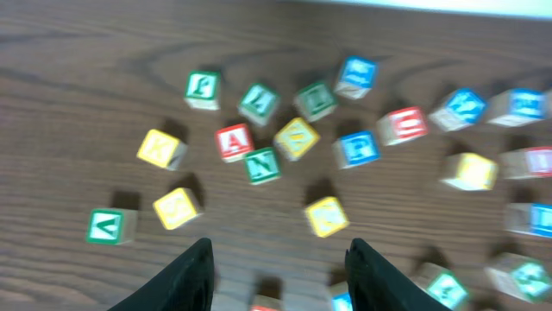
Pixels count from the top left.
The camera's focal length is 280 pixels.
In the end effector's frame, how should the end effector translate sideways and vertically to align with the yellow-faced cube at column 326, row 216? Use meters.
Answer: To center the yellow-faced cube at column 326, row 216 on the tool axis, the gripper moves 0.047 meters right and 0.098 meters down.
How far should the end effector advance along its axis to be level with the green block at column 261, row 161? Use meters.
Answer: Approximately 0.173 meters.
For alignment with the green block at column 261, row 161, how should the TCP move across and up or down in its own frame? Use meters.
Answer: The in-plane displacement from the gripper axis to the green block at column 261, row 161 amounts to 0.016 meters left and 0.053 meters down.
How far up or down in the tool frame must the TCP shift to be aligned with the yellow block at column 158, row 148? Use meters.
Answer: The up/down move of the end effector in its own frame that lines it up with the yellow block at column 158, row 148 is 0.041 meters down.
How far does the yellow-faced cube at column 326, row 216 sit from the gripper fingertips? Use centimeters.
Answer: roughly 18.1 centimeters
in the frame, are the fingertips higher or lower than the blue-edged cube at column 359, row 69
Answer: The fingertips are lower in the frame.
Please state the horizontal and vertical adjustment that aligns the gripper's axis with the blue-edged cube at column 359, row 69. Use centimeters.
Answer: The alignment correction needed for the blue-edged cube at column 359, row 69 in the tool frame is 8.6 centimeters right and 2.4 centimeters up.
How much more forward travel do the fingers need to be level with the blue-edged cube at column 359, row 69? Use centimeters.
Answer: About 23.6 centimeters.
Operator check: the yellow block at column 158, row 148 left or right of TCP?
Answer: Left, as far as I can tell.
